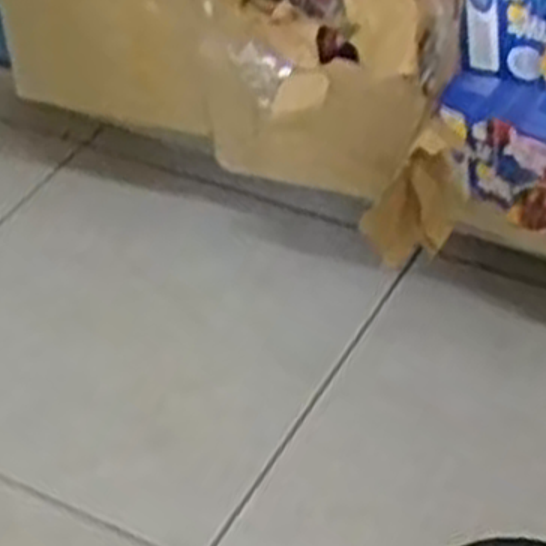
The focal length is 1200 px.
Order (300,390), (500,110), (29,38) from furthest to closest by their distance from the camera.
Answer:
(29,38), (300,390), (500,110)

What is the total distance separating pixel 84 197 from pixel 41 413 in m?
0.450

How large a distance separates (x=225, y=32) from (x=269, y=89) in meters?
0.086

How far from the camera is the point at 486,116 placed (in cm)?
141.0

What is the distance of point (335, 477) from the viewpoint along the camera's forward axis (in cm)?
147.6

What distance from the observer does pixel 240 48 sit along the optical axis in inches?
57.49

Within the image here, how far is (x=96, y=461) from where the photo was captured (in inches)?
58.79

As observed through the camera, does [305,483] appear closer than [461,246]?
Yes

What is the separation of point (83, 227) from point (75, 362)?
29.8 cm

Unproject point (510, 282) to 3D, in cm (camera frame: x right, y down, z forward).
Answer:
(32.4, 1.3, 163.6)

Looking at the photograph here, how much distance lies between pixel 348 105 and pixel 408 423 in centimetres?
40.8

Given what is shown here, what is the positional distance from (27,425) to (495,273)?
2.162ft

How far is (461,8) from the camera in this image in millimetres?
1402

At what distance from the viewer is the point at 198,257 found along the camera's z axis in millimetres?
1777

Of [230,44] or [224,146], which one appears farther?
[224,146]

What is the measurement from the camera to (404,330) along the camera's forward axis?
63.54 inches

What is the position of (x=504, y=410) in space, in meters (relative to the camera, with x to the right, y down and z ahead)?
(0.295, 0.174, 1.526)

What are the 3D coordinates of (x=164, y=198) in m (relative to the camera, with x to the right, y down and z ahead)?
(-0.170, -0.117, 1.891)

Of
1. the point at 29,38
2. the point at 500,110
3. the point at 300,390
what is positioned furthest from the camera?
the point at 29,38

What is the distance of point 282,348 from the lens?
161.9cm

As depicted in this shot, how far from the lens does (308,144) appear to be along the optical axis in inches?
59.11

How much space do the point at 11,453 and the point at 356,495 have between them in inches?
17.45

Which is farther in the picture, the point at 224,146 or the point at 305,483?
the point at 224,146
